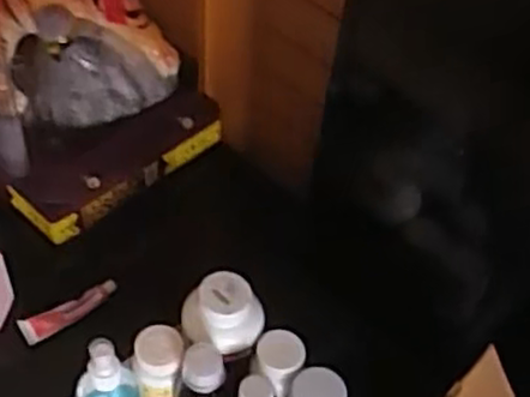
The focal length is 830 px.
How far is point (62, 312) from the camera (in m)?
0.843
